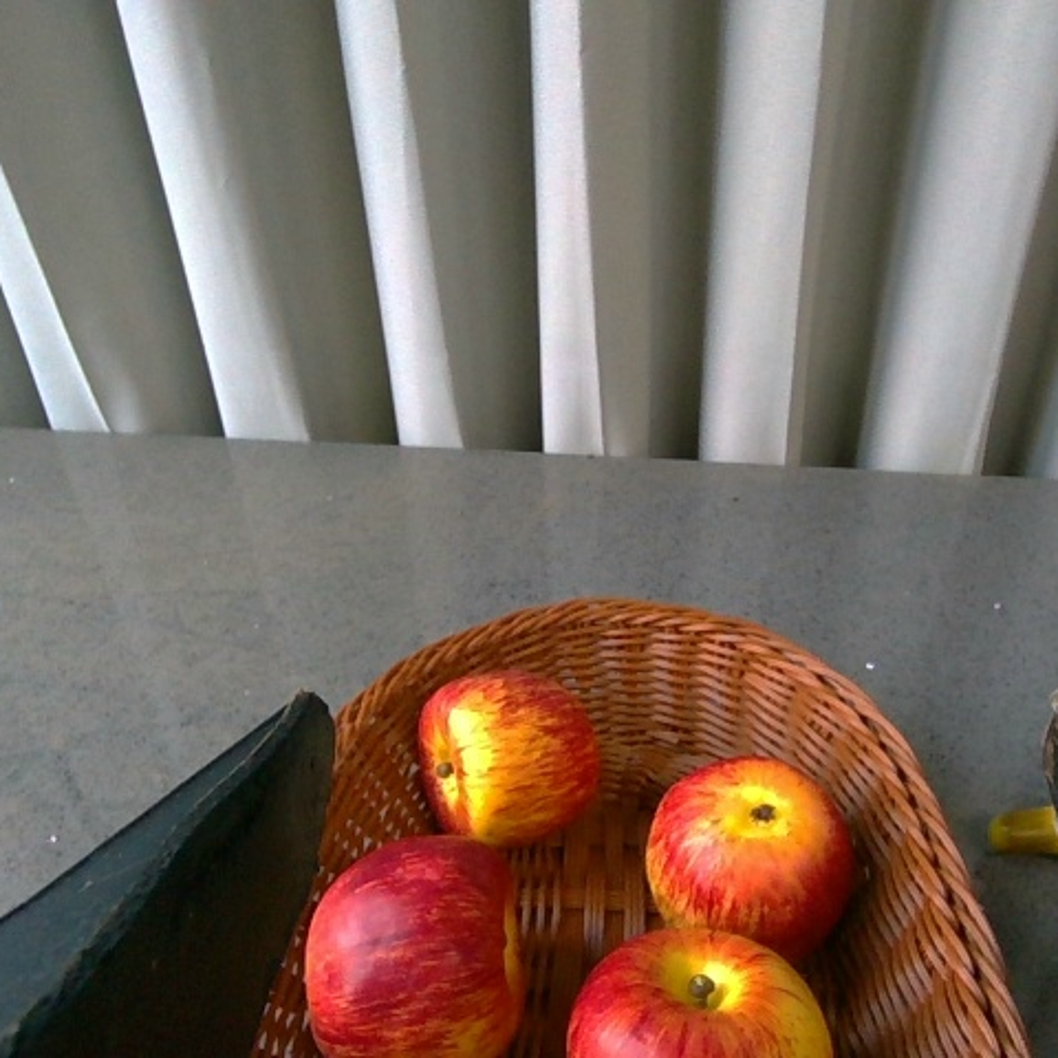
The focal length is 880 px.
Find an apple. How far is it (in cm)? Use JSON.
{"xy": [413, 970], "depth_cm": 23.5}
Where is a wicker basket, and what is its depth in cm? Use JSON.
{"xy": [682, 688], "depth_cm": 39.7}
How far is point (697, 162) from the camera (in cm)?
59.2
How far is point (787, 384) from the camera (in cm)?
64.1
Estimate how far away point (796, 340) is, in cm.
62.2
